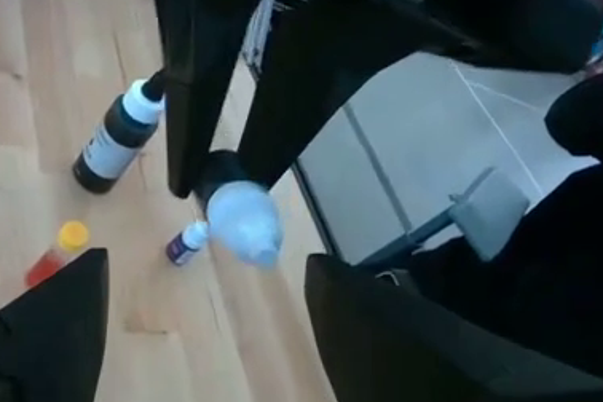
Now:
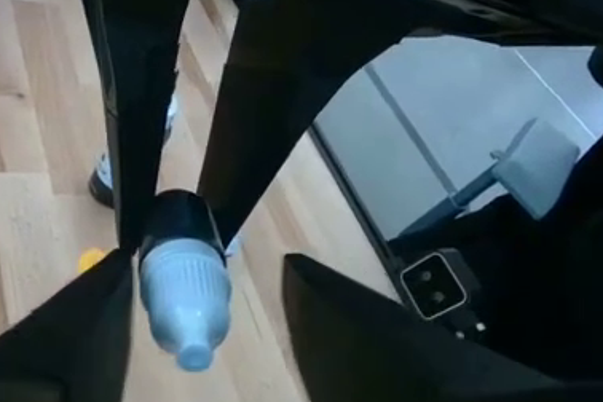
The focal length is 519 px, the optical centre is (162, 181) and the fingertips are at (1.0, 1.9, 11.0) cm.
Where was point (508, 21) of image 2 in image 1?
[483, 50]
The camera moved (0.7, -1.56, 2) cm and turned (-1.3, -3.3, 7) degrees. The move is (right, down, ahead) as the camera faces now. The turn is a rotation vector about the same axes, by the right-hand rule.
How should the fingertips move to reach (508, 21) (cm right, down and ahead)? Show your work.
Same point in image 1: (483, 50)
Lens distortion: small
Corrected for the turn = (483, 50) rotated by (1.3, 3.3, -7) degrees = (508, -10)
Parallax in y = -10 - 21 = -31 px
Pixels from centre = -10 - 181 = -191 px
Depth = (focal length · move down - pixels from centre · move ahead) / parallax = (519 · (-1.56) - (-191) · 2) / (-31) = (-809.64 - (-382)) / (-31) = -427.64 / (-31) = 13.8 cm
Right of the camera = (x - centre x) · depth / focal length = (508 - 162) · 13.8 / 519 = 9.2 cm
Down from the camera = (y - centre y) · depth / focal length = (21 - 181) · 13.8 / 519 = -4.3 cm
From the fingertips = (right, down, depth) - fingertips = (9.2, -4.3, 13.8) - (1.0, 1.9, 11.0) = (8.2, -6.2, 2.8) cm
Would closing now pinch that exact spot? no
